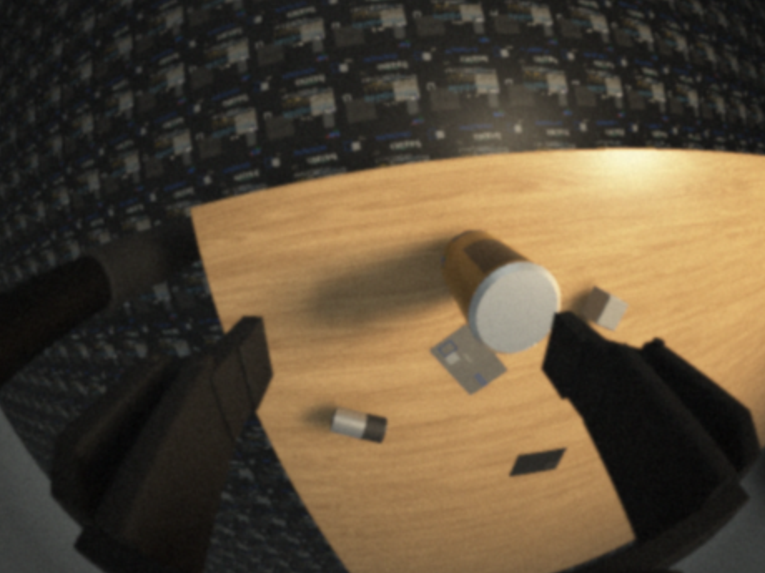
To be level with the battery located at (358,424), the gripper must still advance 175 mm.
You point straight at the card located at (468,361) after moving 85 mm right and 148 mm down.
In the wrist camera view, aligning the jaws with the battery located at (358,424) takes a move of 37 mm left and 215 mm down.
The lateral offset of the can located at (499,291) from the gripper fingertips is 62 mm right.
For the fingertips to be even with the card located at (468,361), the arm must advance 203 mm.
The side of the gripper that the cube located at (604,308) is on is the right.
Relative to where the jaws point in the wrist view, pixel (355,475) is 352 mm down.
In the end effector's own frame, reaching pixel (503,432) takes a move of 150 mm right, 270 mm down and 199 mm forward.
